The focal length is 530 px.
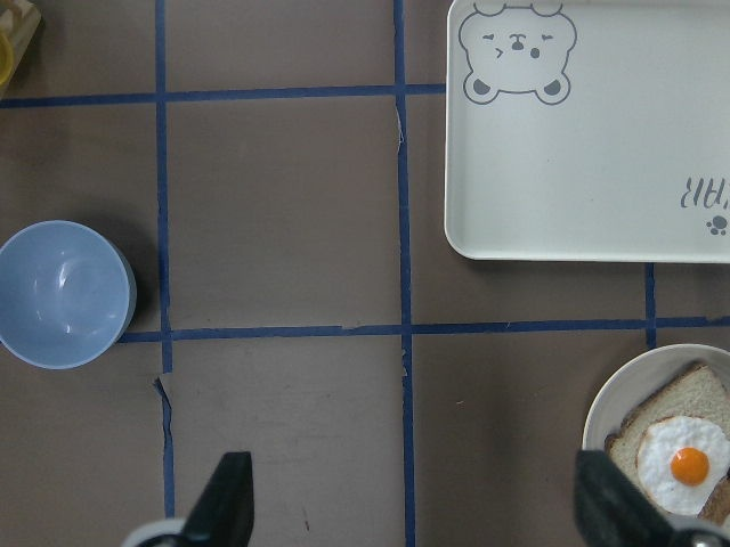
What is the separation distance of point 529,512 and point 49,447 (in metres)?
0.483

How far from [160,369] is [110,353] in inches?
2.09

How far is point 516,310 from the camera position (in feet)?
1.711

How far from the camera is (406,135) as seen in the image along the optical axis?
52.4 centimetres

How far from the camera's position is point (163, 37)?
0.529 metres

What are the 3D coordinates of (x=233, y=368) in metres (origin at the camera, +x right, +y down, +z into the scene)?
(-0.134, 0.093, 0.527)

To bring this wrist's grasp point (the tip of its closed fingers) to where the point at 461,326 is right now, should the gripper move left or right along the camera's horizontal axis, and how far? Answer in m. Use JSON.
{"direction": "right", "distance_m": 0.080}

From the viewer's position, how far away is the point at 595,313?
52.0 centimetres

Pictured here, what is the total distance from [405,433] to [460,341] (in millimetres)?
106

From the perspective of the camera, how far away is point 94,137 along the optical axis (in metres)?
0.530

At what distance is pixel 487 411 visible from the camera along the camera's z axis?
1.713 ft

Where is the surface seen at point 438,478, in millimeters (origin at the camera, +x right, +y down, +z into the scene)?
(70, 200, 523)

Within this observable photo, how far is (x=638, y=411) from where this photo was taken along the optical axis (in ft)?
1.660

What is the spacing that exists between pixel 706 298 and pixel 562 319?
14.2 centimetres

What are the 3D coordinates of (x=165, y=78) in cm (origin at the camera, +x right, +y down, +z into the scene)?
(-20.2, -19.8, 52.9)

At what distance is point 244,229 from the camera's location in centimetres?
52.7

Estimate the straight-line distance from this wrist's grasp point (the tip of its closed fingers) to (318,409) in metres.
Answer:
0.378

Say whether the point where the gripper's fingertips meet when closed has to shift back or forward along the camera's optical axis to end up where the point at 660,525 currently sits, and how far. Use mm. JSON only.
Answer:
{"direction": "back", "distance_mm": 50}

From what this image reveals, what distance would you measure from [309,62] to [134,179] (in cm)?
21.1

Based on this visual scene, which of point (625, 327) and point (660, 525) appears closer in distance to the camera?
point (660, 525)

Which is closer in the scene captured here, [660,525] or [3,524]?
[660,525]

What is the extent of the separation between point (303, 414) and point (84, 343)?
22.1 cm

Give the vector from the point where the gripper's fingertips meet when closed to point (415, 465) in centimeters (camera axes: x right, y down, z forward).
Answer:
(3.5, 13.0, 36.3)

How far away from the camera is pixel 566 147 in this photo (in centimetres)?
51.8
